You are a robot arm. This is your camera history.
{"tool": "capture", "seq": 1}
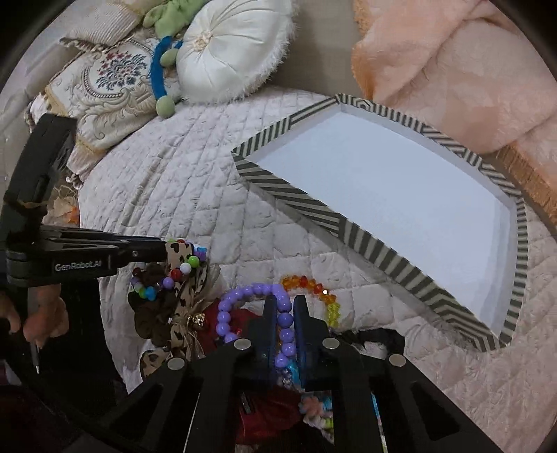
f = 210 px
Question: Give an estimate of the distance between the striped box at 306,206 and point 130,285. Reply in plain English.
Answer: My estimate is 20.1 cm.

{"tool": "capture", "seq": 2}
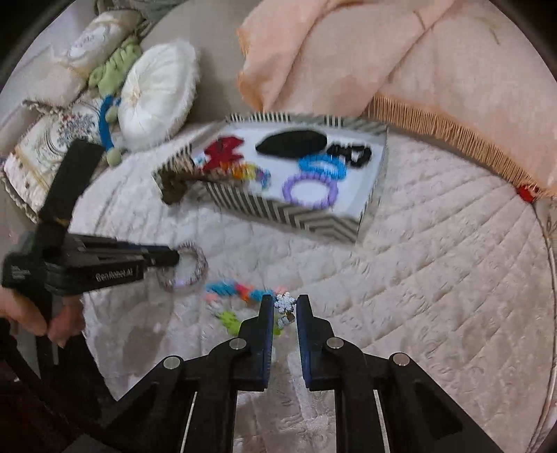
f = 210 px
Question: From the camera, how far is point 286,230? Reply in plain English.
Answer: Point 286,230 sits about 22.5 cm away.

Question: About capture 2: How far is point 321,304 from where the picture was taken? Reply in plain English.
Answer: Its depth is about 17.0 cm.

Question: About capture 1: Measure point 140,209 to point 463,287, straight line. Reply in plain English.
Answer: ~38.8 cm

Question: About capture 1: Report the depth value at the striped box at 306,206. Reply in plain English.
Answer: I'd say 18.3 cm.

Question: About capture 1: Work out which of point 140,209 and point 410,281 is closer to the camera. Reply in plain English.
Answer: Point 410,281, by the look of it.

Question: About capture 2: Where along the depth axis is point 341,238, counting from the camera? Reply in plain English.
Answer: The camera is 20.3 cm from point 341,238.

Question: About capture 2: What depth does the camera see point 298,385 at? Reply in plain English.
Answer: Somewhere near 13.2 cm.

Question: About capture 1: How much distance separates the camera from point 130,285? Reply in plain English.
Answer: It's about 18.9 cm away.

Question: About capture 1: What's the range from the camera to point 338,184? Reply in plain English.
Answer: That's 21.8 cm.

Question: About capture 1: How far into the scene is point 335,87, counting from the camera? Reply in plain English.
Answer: Close to 38.5 cm.

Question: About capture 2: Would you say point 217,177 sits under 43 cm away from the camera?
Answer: Yes.

